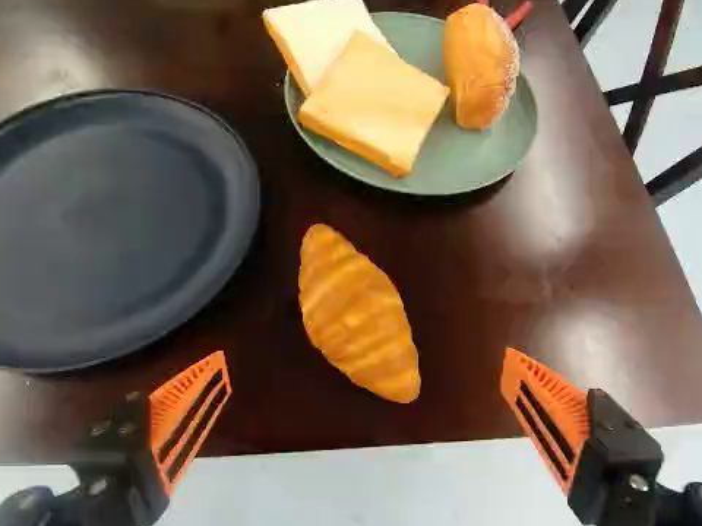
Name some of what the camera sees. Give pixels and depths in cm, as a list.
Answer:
- croissant (359, 317): 21.8 cm
- empty plate (85, 228): 27.9 cm

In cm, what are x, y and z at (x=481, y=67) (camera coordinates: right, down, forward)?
(12.1, -17.9, 32.7)

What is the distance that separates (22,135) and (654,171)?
1828 mm

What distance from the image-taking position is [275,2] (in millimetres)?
445

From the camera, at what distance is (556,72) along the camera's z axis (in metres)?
0.418

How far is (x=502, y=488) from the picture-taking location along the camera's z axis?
82.3cm

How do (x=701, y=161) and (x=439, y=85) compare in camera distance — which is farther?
(x=701, y=161)

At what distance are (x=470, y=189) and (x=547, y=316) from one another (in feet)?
0.411

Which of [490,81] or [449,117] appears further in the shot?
[449,117]

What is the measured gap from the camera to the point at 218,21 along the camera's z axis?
41.9 cm

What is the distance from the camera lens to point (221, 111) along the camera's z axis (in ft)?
1.167

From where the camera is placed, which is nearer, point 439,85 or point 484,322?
point 484,322

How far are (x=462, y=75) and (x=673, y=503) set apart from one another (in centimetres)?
35.2

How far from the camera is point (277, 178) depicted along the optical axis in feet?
1.054

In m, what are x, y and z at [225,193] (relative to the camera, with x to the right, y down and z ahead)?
(-0.103, -0.057, 0.298)

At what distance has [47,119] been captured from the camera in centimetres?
32.2

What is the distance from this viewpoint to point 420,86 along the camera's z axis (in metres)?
0.343

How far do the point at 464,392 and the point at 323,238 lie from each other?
0.151 metres
